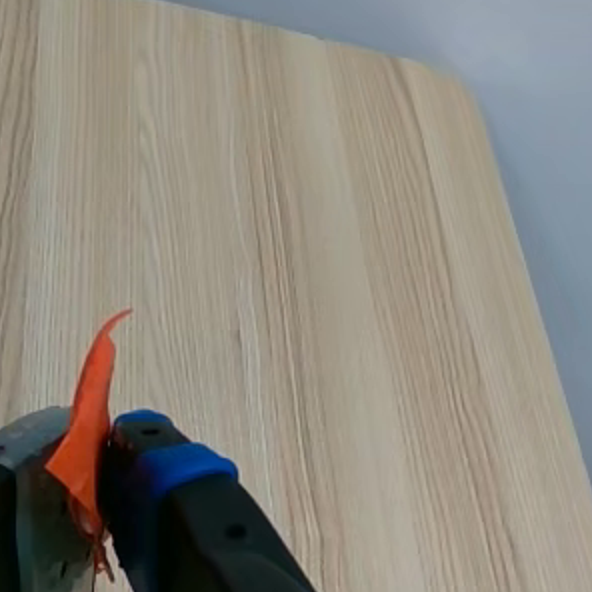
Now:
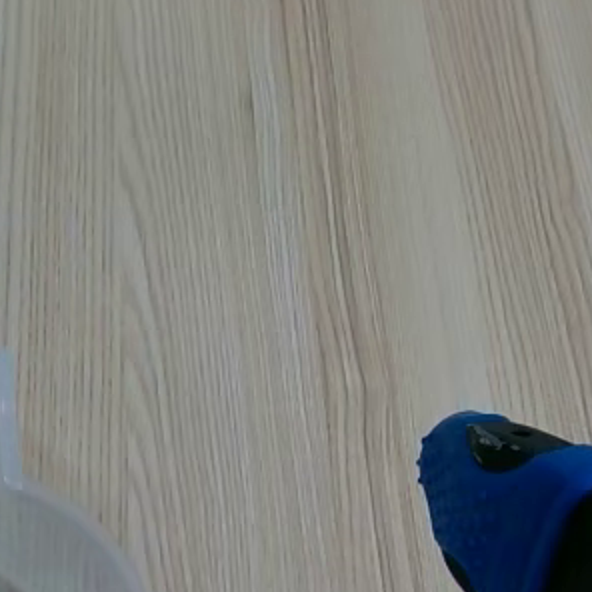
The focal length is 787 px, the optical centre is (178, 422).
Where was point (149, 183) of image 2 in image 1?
[168, 396]
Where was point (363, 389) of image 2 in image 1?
[320, 538]
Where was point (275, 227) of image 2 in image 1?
[256, 424]
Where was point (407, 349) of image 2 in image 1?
[352, 508]
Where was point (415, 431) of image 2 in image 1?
[359, 568]
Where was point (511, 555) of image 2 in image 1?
on the gripper
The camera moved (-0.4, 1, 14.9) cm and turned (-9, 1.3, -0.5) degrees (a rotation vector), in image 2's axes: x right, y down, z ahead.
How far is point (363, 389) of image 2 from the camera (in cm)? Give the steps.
Match in image 1: (320, 538)
Lens distortion: small
With the camera's turn undone = (320, 538) rotated by (9, -1.3, 0.5) degrees = (300, 414)
Shift in x = 300 - 363 = -63 px
Pixels from centre = 300 - 178 = 122 px
Depth = (focal length · move right - pixels from centre · move ahead) / shift = (787 · (-0.4) - 122 · 14.9) / (-63) = (-314.8 - 1817.8) / (-63) = -2132.6 / (-63) = 33.9 cm
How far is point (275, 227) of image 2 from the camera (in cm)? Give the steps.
Match in image 1: (256, 424)
Lens distortion: small
With the camera's turn undone = (256, 424) rotated by (9, -1.3, 0.5) degrees = (239, 300)
Shift in y = 300 - 227 = 73 px
Pixels from centre = 300 - 422 = -122 px
Depth = (focal length · move down - pixels from centre · move ahead) / shift = (787 · 1 - (-122) · 14.9) / 73 = (787 - (-1817.8)) / 73 = 2604.8 / 73 = 35.7 cm
